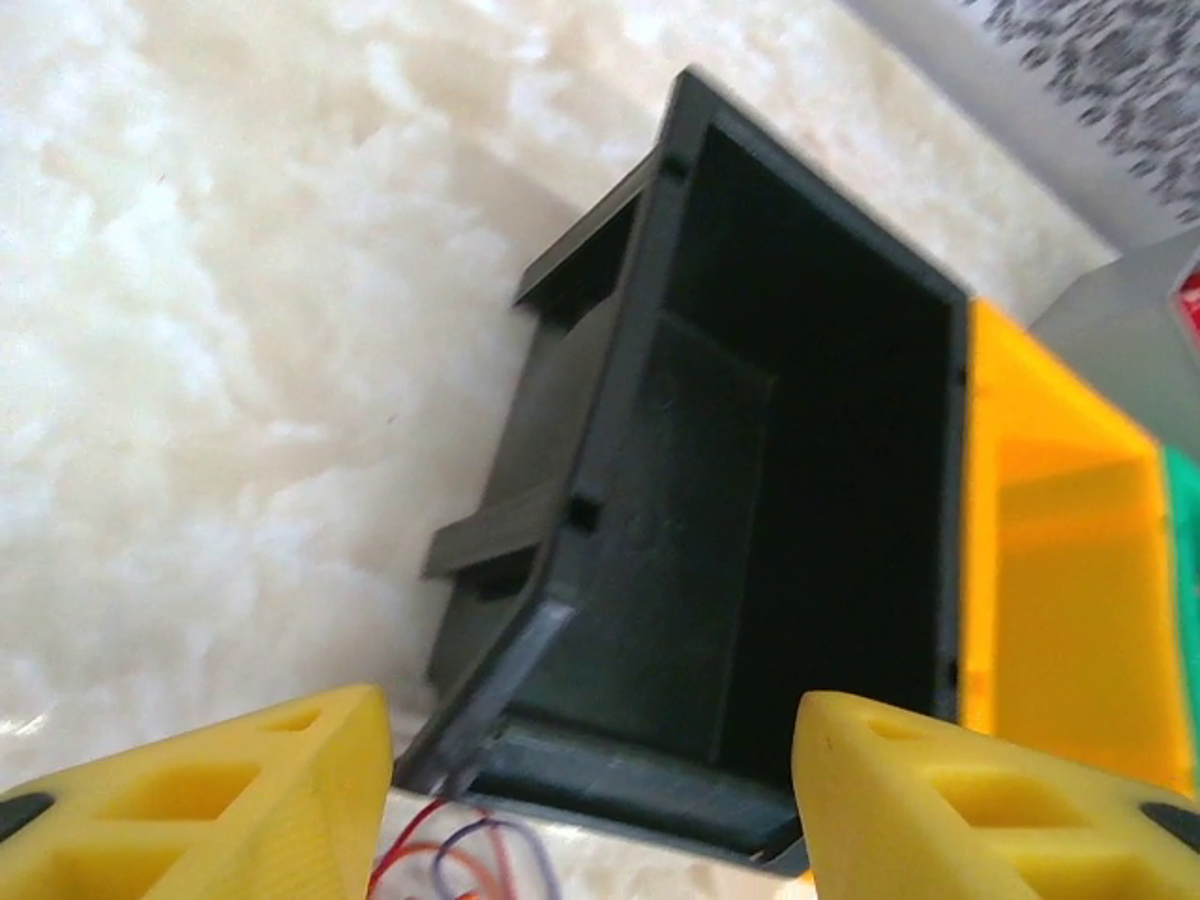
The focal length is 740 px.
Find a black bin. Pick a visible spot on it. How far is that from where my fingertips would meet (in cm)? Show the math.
Where the fingertips would meet: at (593, 725), depth ~ 9.4 cm
Black bin: at (709, 535), depth ~ 25.3 cm
Ahead = object depth - fingertip depth = 25.3 - 9.4 = 15.9 cm
Right of the fingertips ~ 4.1 cm
Down from the fingertips ~ -0.7 cm
Straight-line distance = sqrt(ahead**2 + right**2 + down**2) = sqrt(15.9**2 + 4.1**2 + (-0.7)**2) = 16.4 cm
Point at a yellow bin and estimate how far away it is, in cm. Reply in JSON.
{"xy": [1073, 674], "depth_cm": 26.8}
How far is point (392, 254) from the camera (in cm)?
21.9
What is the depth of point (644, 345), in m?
0.16
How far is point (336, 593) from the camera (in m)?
0.19
